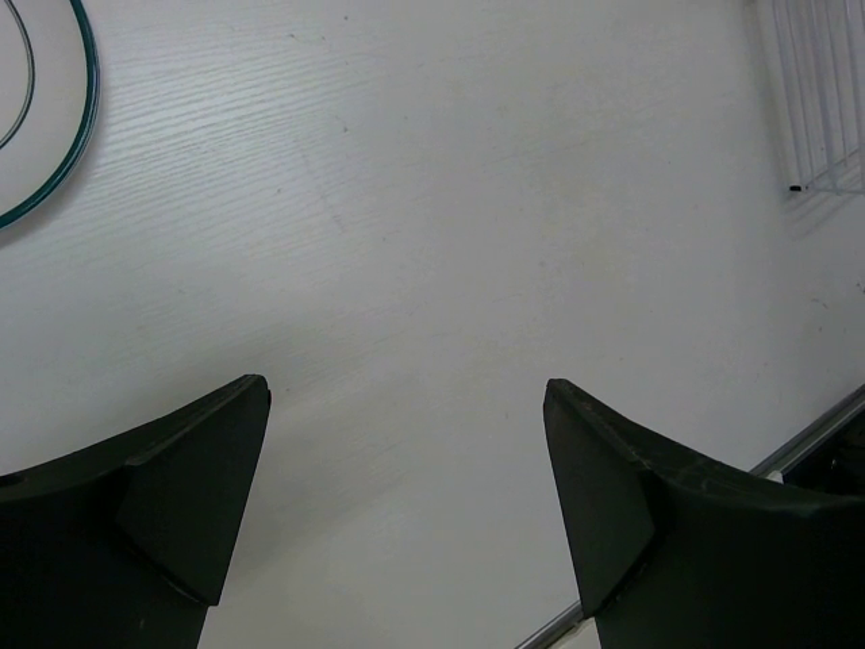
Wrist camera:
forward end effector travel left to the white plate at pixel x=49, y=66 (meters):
0.180
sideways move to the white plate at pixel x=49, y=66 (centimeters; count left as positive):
+17.9
